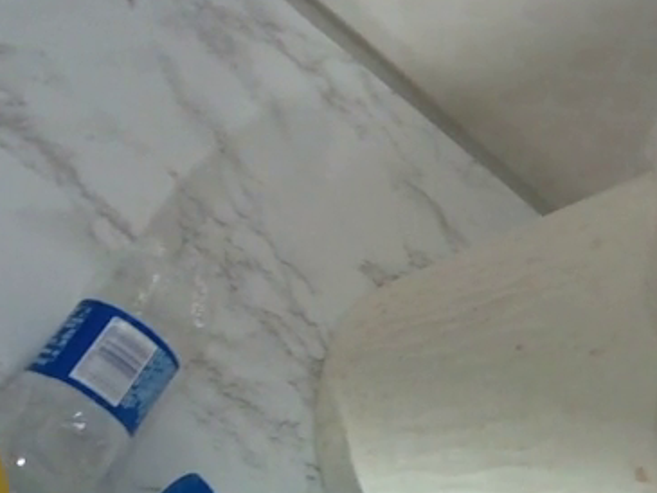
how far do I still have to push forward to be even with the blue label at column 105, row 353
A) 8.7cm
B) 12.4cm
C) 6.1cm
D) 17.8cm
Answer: D
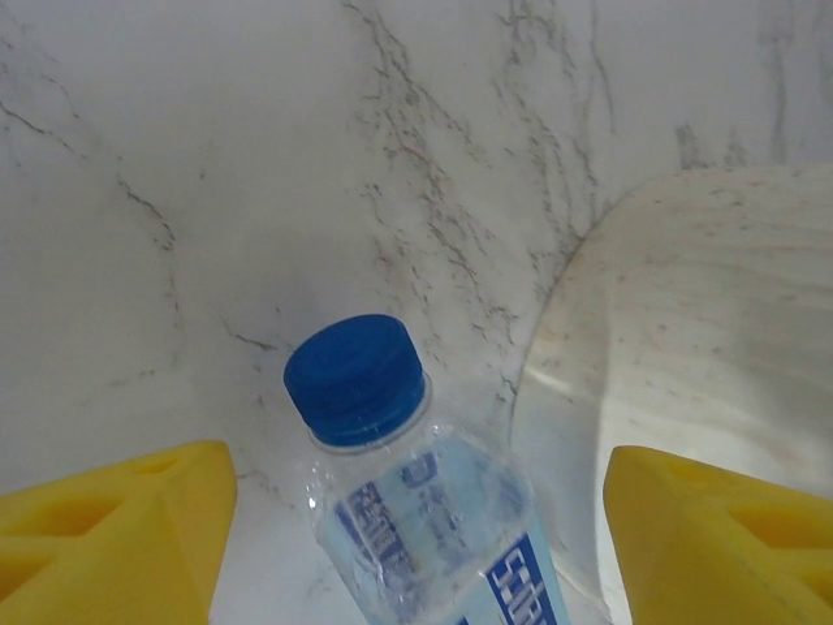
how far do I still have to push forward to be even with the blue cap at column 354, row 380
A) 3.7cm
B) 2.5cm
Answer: B
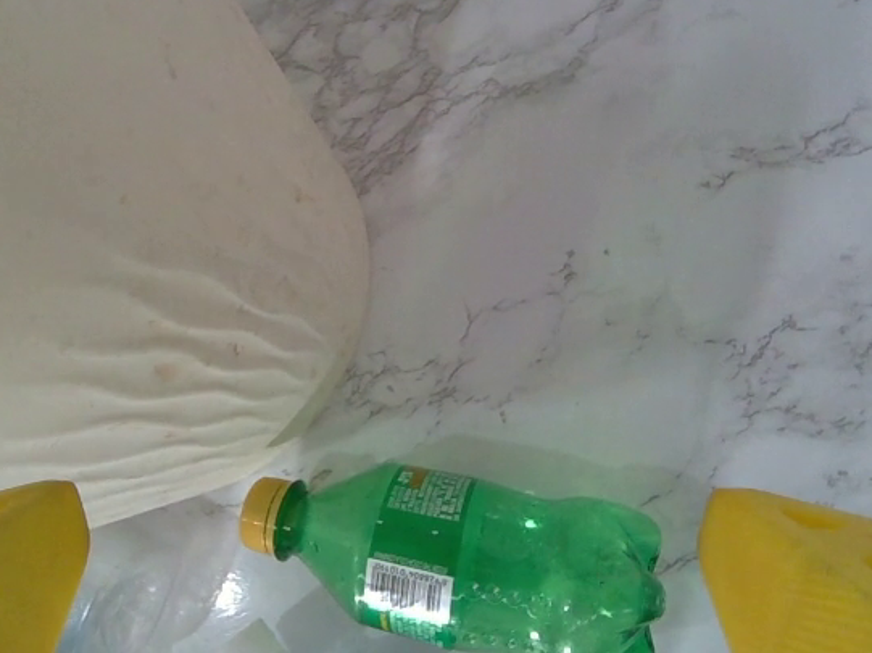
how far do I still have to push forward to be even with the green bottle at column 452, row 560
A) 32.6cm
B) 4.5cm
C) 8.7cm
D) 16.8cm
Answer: C
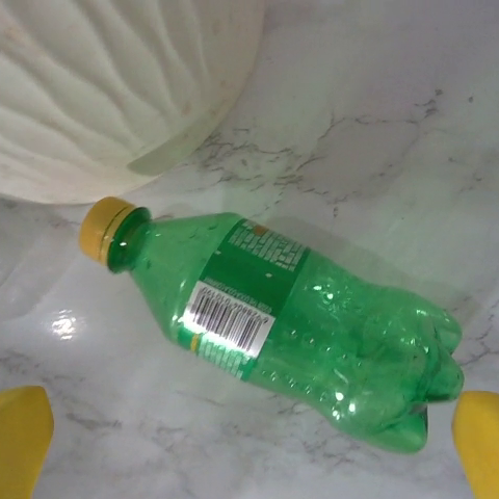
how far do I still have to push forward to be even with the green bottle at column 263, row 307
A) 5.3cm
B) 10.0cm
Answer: A
